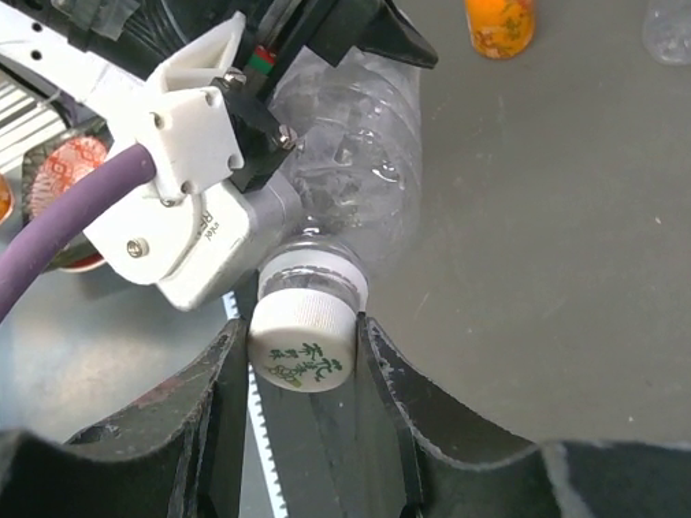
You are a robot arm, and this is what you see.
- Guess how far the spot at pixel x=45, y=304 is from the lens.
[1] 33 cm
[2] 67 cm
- 2
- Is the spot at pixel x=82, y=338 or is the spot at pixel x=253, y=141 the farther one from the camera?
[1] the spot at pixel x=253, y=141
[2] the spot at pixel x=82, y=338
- 2
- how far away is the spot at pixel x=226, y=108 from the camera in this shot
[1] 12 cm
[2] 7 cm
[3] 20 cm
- 1
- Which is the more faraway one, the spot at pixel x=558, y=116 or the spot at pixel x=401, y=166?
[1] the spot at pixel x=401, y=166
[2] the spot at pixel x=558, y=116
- 2
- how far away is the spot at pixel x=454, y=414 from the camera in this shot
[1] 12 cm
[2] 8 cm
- 2
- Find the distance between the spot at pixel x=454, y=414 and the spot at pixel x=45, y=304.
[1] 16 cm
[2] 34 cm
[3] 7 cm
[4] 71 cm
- 4
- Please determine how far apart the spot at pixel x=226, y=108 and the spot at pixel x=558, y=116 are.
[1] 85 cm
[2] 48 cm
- 2
